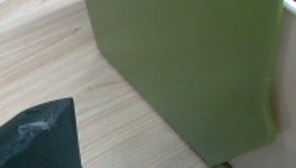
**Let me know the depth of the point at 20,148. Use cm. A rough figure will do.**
The point at 20,148 sits about 7 centimeters away.

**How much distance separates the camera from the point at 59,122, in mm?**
That's 81 millimeters.

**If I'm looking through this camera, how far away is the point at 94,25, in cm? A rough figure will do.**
22 centimeters or so.

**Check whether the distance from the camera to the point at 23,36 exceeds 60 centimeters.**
No.

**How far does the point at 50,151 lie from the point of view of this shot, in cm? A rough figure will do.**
The point at 50,151 sits about 8 centimeters away.

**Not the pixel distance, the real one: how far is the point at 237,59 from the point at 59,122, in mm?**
About 60 millimeters.

